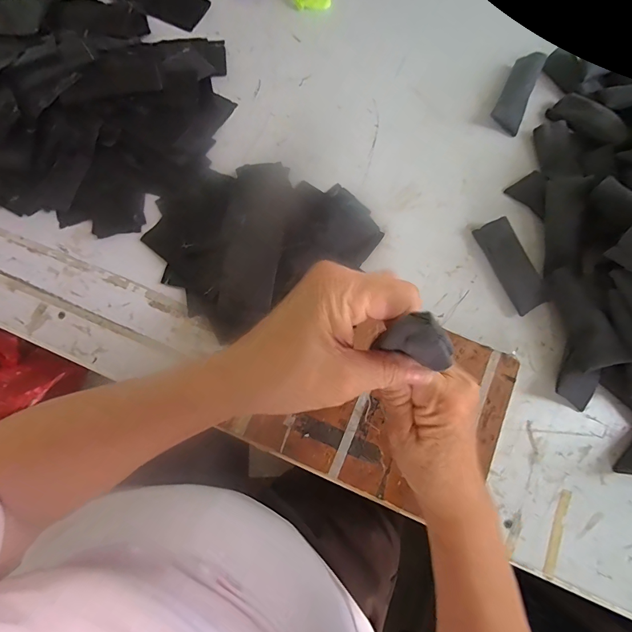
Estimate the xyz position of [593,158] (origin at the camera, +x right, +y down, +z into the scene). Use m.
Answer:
(0.316, -0.179, 0.415)

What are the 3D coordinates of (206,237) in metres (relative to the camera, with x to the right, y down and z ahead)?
(-0.119, -0.085, 0.398)

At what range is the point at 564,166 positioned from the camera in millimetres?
421

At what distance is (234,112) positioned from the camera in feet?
1.486

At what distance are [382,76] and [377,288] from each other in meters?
0.439

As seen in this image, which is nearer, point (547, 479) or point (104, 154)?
point (547, 479)

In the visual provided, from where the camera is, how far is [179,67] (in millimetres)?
449

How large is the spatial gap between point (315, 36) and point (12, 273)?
0.479 meters

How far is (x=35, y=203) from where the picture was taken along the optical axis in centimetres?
41.3

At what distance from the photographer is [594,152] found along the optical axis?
1.359 ft

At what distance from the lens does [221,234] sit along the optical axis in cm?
39.5

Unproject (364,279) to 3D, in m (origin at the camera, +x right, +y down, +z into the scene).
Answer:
(0.022, -0.017, 0.167)

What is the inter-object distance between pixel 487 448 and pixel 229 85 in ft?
1.681

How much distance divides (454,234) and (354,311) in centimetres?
30.3

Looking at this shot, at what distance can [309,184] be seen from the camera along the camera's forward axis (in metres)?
0.424

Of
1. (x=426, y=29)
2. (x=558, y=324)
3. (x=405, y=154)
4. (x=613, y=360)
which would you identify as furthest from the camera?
(x=426, y=29)

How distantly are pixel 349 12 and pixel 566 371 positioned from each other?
54.2cm

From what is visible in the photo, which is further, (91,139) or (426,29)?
(426,29)

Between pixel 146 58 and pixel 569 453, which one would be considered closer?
pixel 569 453

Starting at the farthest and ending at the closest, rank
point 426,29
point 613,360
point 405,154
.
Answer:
1. point 426,29
2. point 405,154
3. point 613,360

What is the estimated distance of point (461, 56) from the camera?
1.623ft

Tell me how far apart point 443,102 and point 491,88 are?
68 millimetres

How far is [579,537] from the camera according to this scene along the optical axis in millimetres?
342
